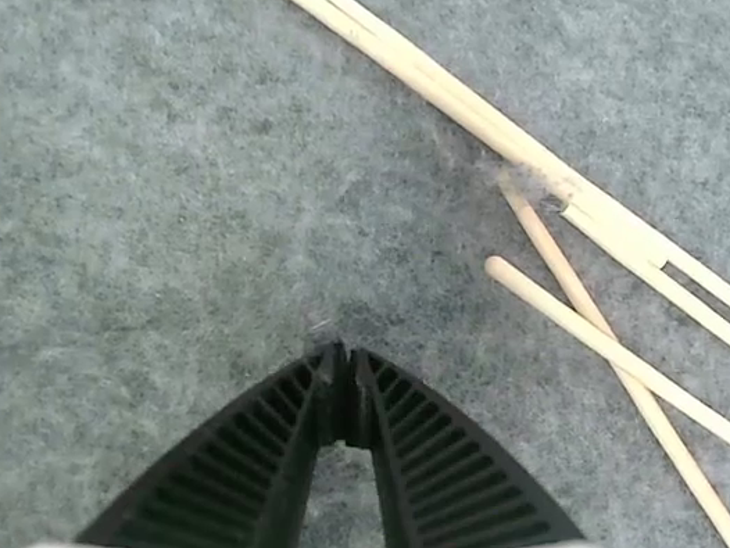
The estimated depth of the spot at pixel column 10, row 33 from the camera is 15.8 centimeters.
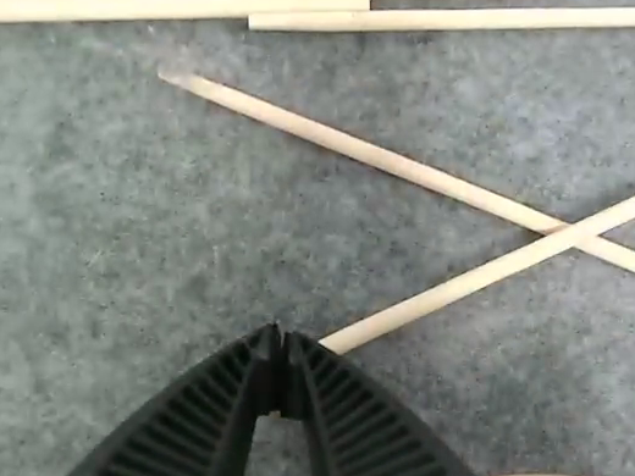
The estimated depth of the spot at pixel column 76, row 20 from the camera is 17.2 centimeters.
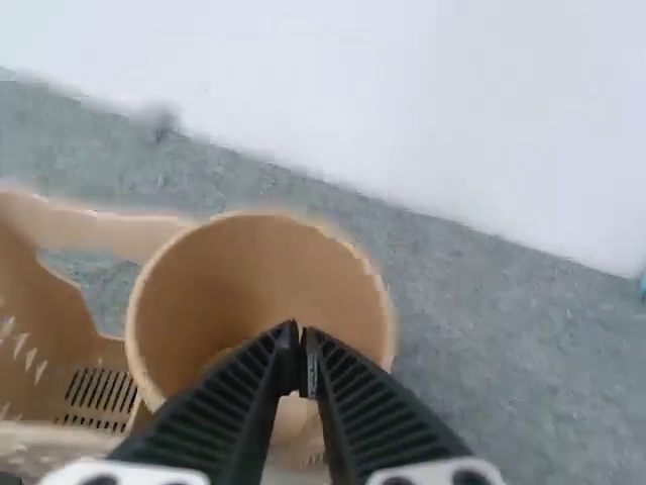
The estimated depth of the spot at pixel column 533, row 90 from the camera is 36.1 centimeters.
